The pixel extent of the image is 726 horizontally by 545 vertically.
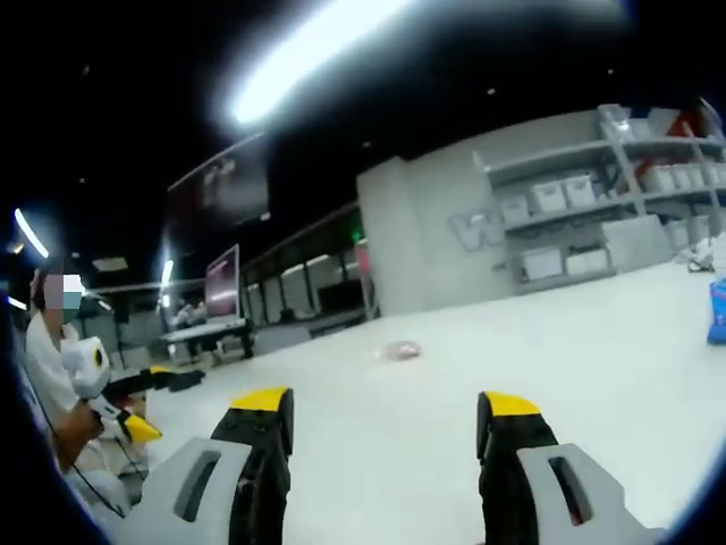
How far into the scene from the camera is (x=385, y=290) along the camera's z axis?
308.2 cm

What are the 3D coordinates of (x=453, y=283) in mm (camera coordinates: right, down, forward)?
(901, 3, 2866)

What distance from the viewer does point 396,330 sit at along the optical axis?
84.1 centimetres

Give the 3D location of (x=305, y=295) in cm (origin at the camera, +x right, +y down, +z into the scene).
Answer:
(-141.7, 24.3, 441.6)

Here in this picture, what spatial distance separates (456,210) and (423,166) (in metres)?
0.80

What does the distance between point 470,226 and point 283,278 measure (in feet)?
12.38

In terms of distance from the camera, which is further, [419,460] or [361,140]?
[361,140]

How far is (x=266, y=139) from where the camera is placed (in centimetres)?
66.2

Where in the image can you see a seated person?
(62,391)

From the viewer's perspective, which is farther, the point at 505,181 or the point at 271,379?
the point at 505,181

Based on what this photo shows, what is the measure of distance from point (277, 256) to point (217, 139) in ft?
10.41

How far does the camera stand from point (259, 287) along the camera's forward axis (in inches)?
194.63

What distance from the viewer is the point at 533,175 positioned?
80.98 inches

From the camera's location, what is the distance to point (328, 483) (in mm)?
138

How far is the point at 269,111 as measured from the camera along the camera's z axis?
70.10 inches

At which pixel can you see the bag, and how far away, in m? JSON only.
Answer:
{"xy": [401, 351], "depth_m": 0.469}

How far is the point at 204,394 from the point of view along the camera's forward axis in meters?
0.35

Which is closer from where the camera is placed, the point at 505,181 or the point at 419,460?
the point at 419,460

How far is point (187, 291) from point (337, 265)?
3.20 metres
